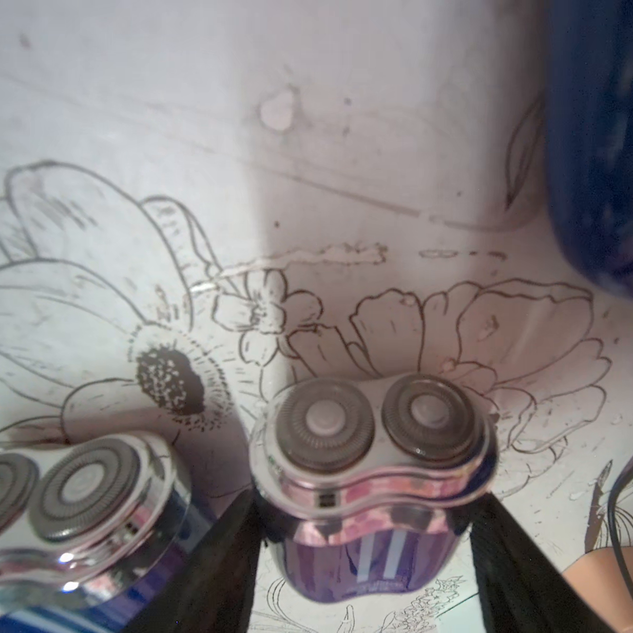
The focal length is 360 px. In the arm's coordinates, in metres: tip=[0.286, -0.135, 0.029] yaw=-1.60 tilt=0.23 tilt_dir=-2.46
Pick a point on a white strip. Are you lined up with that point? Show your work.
White strip: pixel (397, 539)
Going straight down, the gripper lands at: (369, 511)
Error right in the image ≈ 0.004 m
Error up in the image ≈ 0.017 m (measured in the arm's xy plane; from this camera angle, the point appears below the landing spot)
Image right, in the arm's axes = (cos(yaw), sin(yaw)) = (cos(-1.60), sin(-1.60)) = (-0.029, -1.000)
Image up, in the arm's axes = (-sin(yaw), cos(yaw)) = (1.000, -0.029)
Move = error right * image right + error up * image up = 0.004 * (-0.029, -1.000) + 0.017 * (1.000, -0.029) = (0.017, -0.004) m
Goal = tip + move = (0.286, -0.135) + (0.017, -0.004) = (0.303, -0.139) m
Length of the move = sqrt(0.017^2 + (-0.004)^2) = 0.017 m
Lined up (within 0.02 m)? 0.017 < 0.02, so yes
